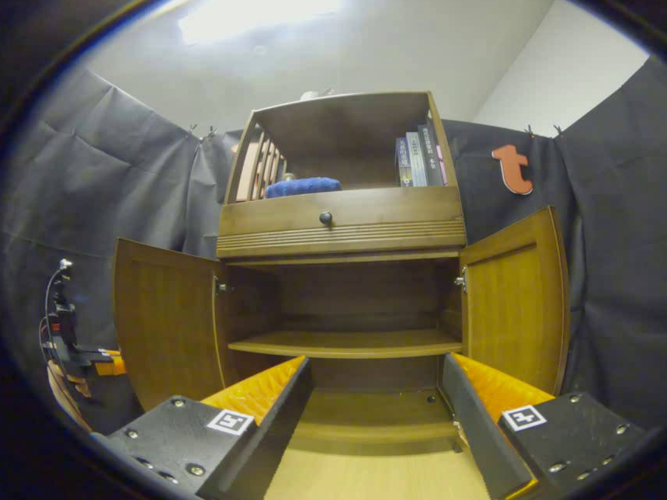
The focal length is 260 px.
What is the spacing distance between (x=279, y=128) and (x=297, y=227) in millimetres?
575

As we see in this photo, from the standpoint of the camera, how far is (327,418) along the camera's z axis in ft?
1.875

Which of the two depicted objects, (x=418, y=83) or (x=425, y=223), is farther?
(x=418, y=83)

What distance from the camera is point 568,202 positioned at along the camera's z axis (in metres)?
0.740

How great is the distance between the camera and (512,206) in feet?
2.673

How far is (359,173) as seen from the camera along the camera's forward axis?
956 millimetres

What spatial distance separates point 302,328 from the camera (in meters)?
0.863

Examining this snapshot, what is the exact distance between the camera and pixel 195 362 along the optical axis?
15.73 inches

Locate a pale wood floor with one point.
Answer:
(374, 491)

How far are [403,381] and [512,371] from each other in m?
0.645

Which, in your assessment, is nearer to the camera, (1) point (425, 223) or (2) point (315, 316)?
(1) point (425, 223)

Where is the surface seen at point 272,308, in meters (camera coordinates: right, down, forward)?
(-0.209, 0.218, 0.793)

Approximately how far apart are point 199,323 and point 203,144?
1.022 metres

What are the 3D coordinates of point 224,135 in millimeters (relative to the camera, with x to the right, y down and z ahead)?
(-575, -646, 1055)

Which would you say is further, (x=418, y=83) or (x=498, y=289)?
(x=418, y=83)

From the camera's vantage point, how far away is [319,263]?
0.500 meters

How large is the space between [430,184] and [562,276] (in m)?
0.480

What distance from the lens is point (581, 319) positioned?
0.623 m
